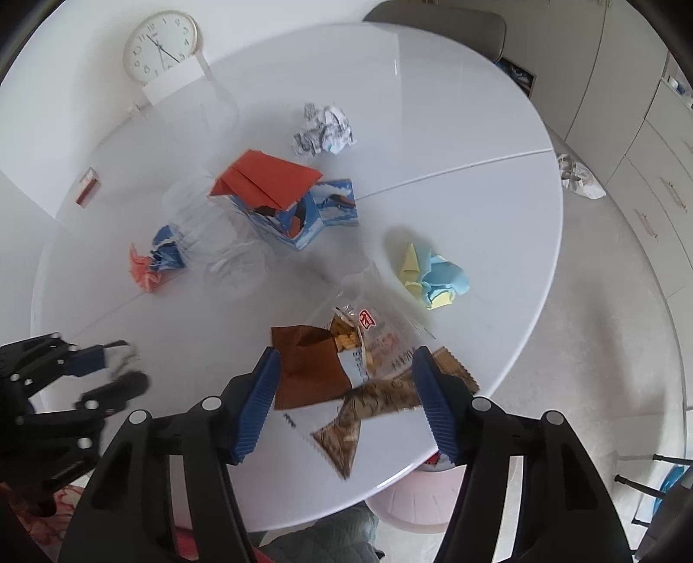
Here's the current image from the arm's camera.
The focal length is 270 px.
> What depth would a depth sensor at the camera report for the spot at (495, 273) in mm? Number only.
181
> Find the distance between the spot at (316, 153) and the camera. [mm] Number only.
256
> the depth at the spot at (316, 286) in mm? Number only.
198
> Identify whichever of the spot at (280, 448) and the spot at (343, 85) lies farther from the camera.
spot at (343, 85)
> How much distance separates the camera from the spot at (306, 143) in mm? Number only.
221
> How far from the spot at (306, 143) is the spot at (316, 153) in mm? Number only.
36
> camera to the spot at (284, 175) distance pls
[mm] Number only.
160
